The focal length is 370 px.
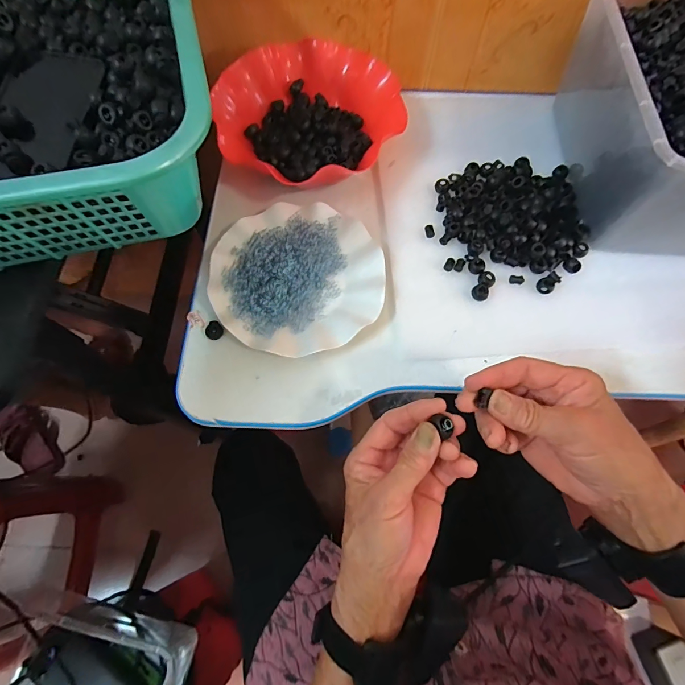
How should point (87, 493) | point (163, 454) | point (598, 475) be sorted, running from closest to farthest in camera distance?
point (598, 475) → point (87, 493) → point (163, 454)

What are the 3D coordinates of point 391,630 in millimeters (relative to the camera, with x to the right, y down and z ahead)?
(34, 198, 257)

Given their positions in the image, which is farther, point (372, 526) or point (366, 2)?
point (366, 2)

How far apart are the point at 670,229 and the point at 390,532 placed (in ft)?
1.320

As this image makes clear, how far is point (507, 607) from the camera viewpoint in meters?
0.386

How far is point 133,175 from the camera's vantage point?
0.230 meters

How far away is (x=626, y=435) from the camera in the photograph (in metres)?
0.242

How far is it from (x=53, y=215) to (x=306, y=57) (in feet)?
1.295

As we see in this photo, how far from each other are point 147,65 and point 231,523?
526 millimetres

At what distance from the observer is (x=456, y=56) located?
1.639ft

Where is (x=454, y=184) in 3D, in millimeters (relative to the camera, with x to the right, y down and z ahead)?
(137, -193, 454)

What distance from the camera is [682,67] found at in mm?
354

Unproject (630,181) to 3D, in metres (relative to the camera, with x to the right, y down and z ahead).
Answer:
(0.268, -0.150, 0.347)

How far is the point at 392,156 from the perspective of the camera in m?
0.481

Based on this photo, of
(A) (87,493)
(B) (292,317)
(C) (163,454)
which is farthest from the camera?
(C) (163,454)

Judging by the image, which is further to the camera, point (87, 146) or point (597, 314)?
point (597, 314)

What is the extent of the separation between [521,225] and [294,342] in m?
0.278

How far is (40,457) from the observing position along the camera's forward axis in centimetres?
96.3

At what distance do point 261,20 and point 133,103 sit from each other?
0.892 feet

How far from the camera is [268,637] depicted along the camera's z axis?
15.73 inches

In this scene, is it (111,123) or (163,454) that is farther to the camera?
(163,454)

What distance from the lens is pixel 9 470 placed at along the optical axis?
0.905 metres

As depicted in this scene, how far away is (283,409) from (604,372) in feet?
1.105
